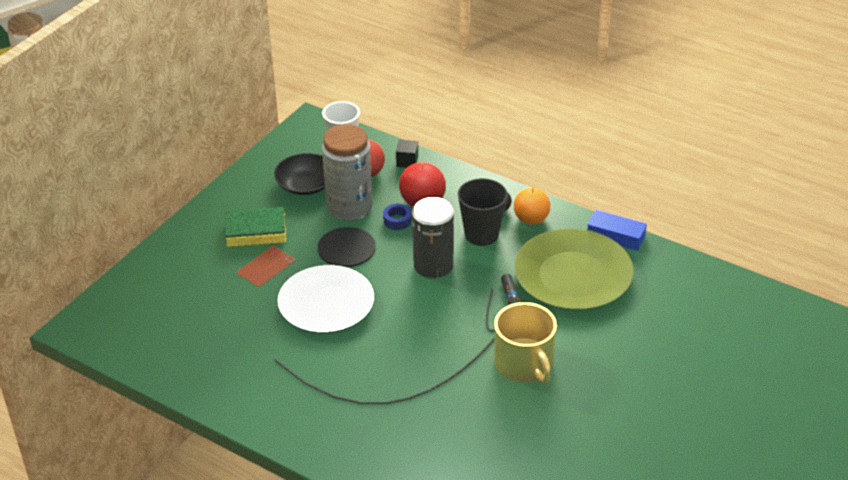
Give me the direct distance from the block at 406,153 to the bowl at 301,174.
(a) 0.2 m (b) 0.1 m
(a)
Tell me the distance from the viewpoint to the block at 406,153.
(a) 2.5 m (b) 10.1 m (c) 5.0 m
(a)
What's the as-the-crow-flies distance from the point at 830,450 to the coaster at 346,247?
(a) 0.8 m (b) 1.3 m
(a)
Judging by depth only, is the point at 830,450 nearer to the viewer than the bowl at 301,174?
(a) No (b) Yes
(b)
what's the real distance the card at 265,266 to the point at 642,311
(a) 0.6 m (b) 0.4 m (c) 0.2 m (d) 1.0 m
(a)
Is the coaster at 346,247 at less than 4 m from the camera?
(a) No (b) Yes
(b)
Where along the depth axis is the card at 265,266, counting from the camera?
(a) 2.3 m (b) 1.2 m (c) 1.7 m
(a)
how far is it the point at 440,137 to the point at 613,207
(a) 0.5 m (b) 0.3 m
(a)
